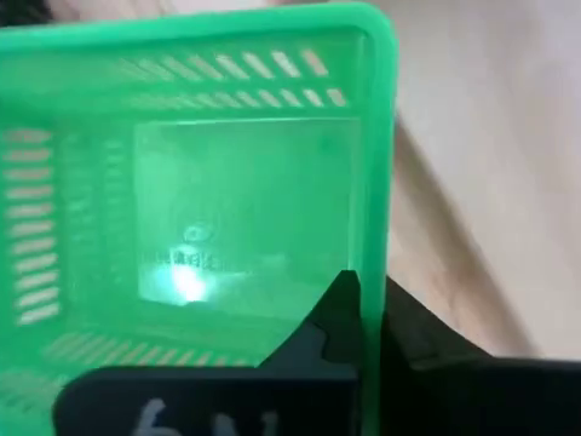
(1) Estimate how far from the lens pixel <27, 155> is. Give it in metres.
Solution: Around 0.204m
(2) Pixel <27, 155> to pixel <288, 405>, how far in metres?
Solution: Around 0.220m
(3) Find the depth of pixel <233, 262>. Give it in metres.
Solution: Around 0.192m
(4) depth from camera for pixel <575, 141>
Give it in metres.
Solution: Around 0.175m
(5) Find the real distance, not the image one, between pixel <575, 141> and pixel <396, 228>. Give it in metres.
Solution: Around 0.098m
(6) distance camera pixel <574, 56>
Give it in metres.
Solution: Around 0.174m
